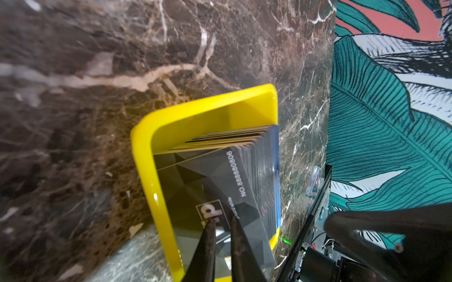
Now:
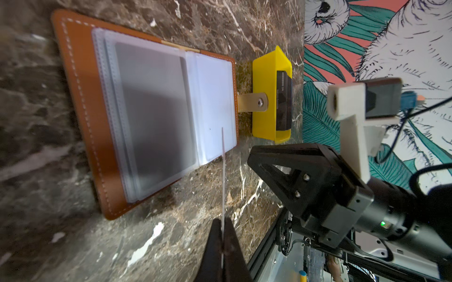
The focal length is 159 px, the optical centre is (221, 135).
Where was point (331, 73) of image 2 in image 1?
[391, 17]
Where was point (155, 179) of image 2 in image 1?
out of view
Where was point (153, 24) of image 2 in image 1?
out of view
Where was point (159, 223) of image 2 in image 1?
out of view
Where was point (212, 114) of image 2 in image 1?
out of view
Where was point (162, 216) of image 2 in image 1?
out of view
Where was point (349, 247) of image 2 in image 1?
out of view
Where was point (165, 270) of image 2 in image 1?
out of view
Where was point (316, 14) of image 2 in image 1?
out of view
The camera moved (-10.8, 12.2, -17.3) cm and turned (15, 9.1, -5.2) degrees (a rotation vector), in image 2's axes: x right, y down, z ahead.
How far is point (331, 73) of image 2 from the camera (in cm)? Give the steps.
In image 1: (391, 17)
Lens distortion: small, but non-square pixels can throw off triangulation
Estimated depth ≈ 62.0 cm
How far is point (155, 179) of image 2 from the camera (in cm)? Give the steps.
In image 1: out of view, so can't triangulate
Estimated depth ≈ 11.1 cm
